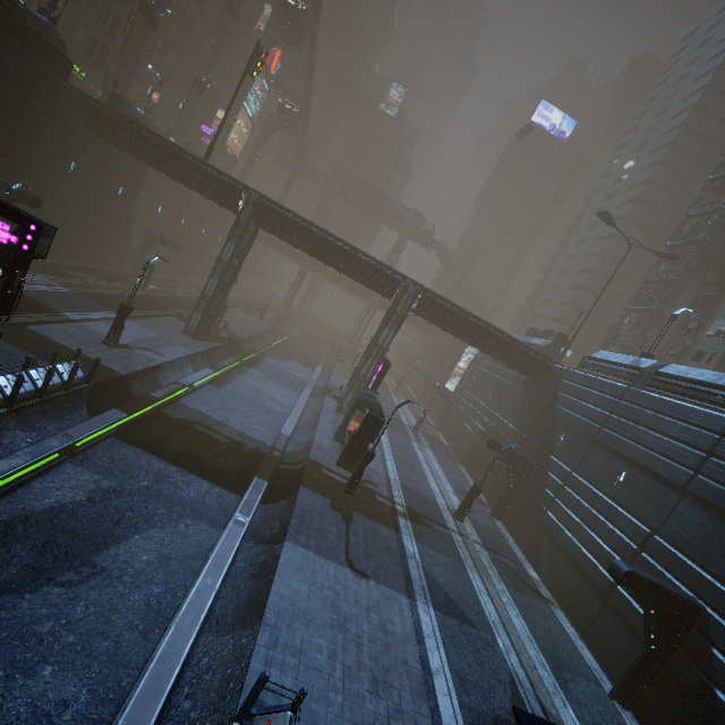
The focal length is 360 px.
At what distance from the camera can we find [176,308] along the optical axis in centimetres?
3434

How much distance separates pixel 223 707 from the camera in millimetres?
7719

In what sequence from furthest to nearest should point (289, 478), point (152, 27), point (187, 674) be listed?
1. point (152, 27)
2. point (289, 478)
3. point (187, 674)

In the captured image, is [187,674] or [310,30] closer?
[187,674]

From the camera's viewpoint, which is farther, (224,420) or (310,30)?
(310,30)

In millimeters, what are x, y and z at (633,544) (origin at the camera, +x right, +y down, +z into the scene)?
(12443, 8338, 16625)

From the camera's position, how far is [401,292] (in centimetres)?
2836

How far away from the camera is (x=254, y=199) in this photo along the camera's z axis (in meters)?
26.9

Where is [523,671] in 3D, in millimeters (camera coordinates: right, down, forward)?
(5730, 10957, 12867)

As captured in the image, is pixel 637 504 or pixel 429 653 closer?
pixel 429 653

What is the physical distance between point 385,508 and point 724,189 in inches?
2036

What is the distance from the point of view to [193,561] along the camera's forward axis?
451 inches

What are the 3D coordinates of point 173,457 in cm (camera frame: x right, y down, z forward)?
(-817, 410, 1571)

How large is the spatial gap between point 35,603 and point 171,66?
5943cm

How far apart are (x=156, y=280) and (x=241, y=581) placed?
130 feet

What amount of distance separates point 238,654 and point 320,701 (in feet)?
7.35

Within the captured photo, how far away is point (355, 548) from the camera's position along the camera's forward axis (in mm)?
14367

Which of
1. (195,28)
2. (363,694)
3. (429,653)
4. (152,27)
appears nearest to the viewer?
(363,694)

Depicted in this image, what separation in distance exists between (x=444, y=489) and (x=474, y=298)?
57.2 m

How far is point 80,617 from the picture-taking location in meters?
8.52

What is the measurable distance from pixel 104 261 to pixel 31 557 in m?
34.2

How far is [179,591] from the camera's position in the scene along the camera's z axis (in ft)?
33.8

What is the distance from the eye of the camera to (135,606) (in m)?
9.36
